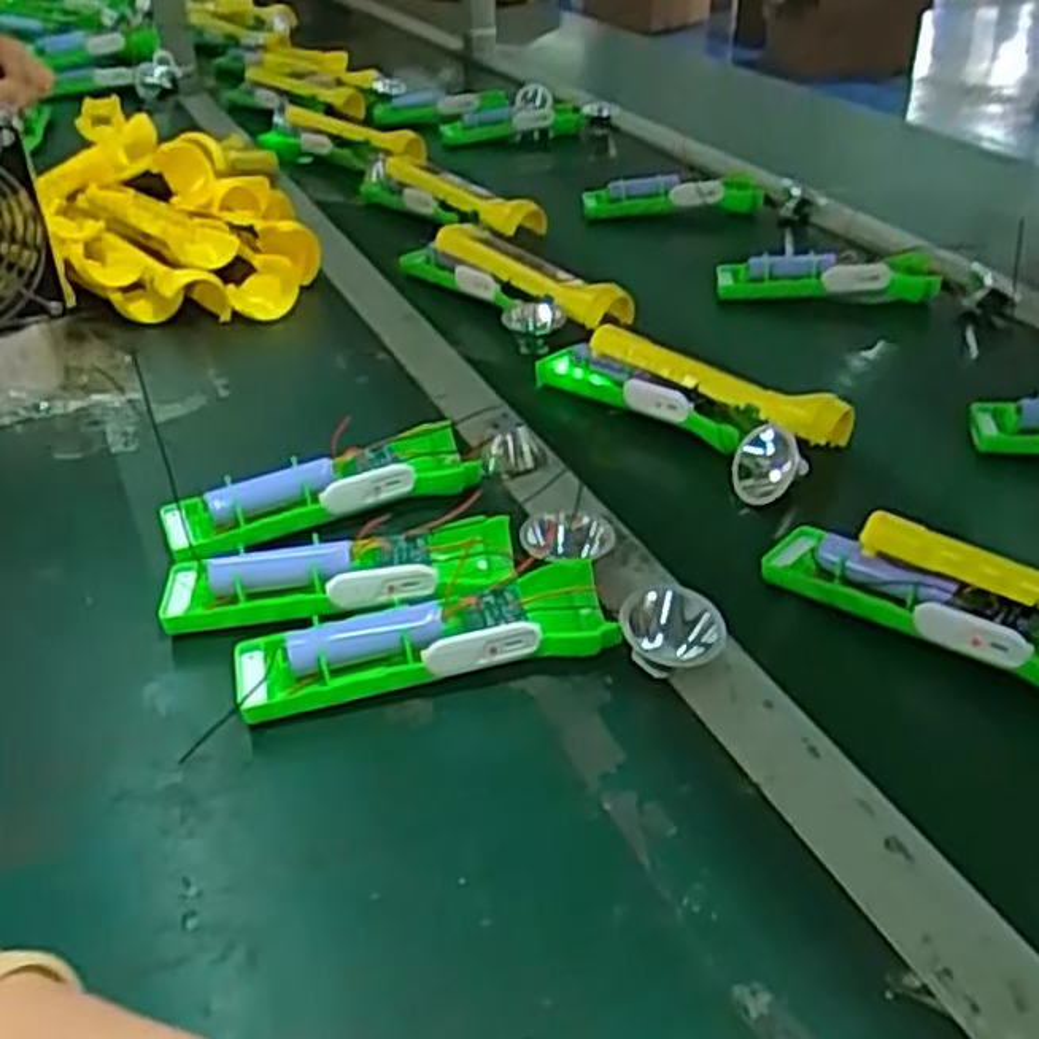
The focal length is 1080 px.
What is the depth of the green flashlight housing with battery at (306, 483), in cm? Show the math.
Opposite edges: (164, 540), (476, 459)
Actual size ≈ 17.0 cm
Size in pixels = √((476 − 164)² + (540 − 459)²) = 322 px
Distance = focal length × actual size / size in pixels = 1080 × 17.0 / 322 = 57.0 cm
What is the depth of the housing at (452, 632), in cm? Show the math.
Opposite edges: (235, 678), (601, 603)
Actual size ≈ 16.3 cm
Size in pixels = √((601 − 235)² + (678 − 603)²) = 374 px
Distance = focal length × actual size / size in pixels = 1080 × 16.3 / 374 = 47.1 cm
